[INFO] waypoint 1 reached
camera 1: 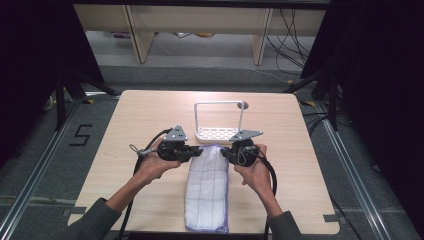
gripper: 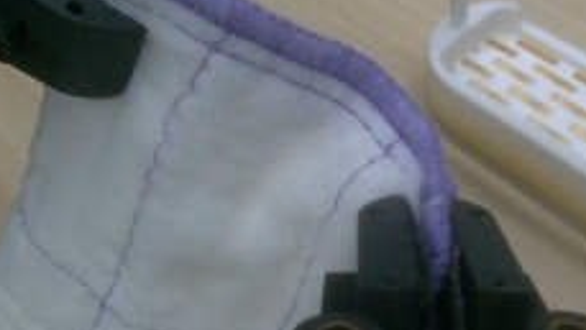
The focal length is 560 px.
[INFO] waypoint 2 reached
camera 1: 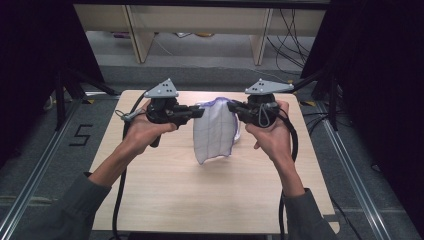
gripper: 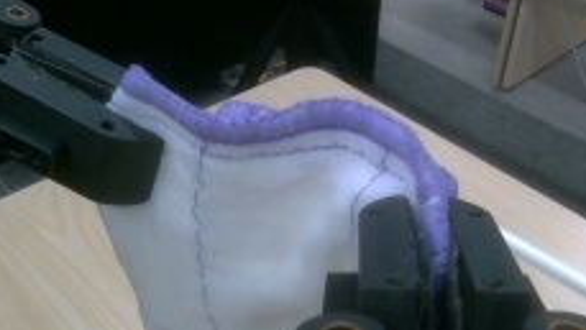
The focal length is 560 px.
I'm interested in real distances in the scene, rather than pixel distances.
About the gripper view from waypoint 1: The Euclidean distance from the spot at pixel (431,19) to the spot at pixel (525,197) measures 117 millimetres.
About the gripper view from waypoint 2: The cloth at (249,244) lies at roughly 125 millimetres from the camera.
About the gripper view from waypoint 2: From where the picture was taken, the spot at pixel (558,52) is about 1825 millimetres away.
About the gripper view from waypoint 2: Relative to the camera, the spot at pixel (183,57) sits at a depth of 1450 millimetres.
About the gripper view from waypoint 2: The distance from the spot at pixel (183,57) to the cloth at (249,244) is 1379 millimetres.
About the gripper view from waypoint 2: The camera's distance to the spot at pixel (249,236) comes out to 124 millimetres.
